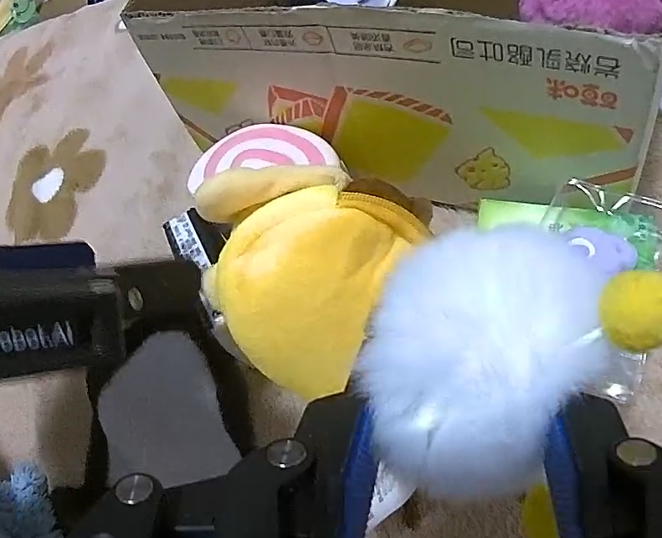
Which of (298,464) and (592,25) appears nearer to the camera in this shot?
(298,464)

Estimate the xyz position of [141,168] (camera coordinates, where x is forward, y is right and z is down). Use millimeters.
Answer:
(327, -130, -63)

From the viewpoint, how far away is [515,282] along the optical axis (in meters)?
0.099

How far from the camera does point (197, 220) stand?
0.225 m

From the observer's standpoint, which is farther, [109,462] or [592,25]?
[109,462]

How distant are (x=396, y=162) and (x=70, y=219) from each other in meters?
0.234

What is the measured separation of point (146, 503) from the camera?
7.4 cm

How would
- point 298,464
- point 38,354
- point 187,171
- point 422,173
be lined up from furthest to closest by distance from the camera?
point 187,171 > point 422,173 > point 38,354 > point 298,464

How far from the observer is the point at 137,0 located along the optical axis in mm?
224

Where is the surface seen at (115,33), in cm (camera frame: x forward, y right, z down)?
(45.5, -23.3, -22.5)

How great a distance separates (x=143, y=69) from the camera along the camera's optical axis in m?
0.397

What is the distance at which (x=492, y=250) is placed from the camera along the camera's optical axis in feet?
0.343

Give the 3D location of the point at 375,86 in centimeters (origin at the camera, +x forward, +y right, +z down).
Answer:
(18.9, 1.5, -6.9)

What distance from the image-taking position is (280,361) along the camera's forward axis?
176 millimetres

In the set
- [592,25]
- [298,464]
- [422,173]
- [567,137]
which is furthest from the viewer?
[422,173]

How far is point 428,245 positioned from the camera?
112 millimetres

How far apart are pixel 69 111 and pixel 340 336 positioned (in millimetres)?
372

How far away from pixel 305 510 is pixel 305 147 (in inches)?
6.66

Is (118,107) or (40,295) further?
(118,107)

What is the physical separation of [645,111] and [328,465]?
144mm

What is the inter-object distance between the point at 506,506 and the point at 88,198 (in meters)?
0.313

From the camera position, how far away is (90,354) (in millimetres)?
118

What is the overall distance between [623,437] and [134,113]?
0.383 meters
